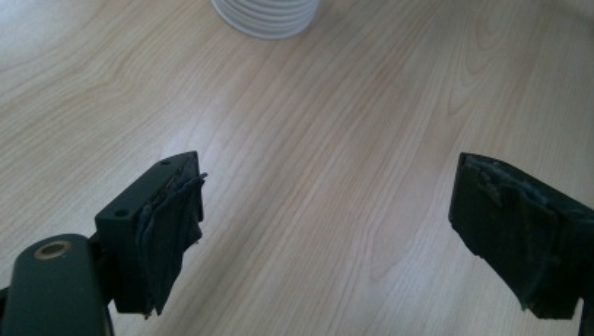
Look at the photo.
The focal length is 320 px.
Query: distance from camera to the surface at 89,159? Measure in millimeters. Digits only.
Result: 153
Query: Guess how far the surface at 273,180 is from the lens. Measure in millimeters. Digits only.
Result: 173
Query: How far back from the lens is the surface at 371,322? Measure in millimeters. Digits only.
Result: 161
Query: Where along the depth axis is the surface at 283,72, counting from the camera? Measure in millimeters. Digits only.
Result: 197
Query: Work out which of the surface at 228,313 and the surface at 521,126 is closer to the camera.
Result: surface at 228,313
Query: The surface at 82,101 is how far from the camera? Measure in millimeters. Digits only.
Result: 162
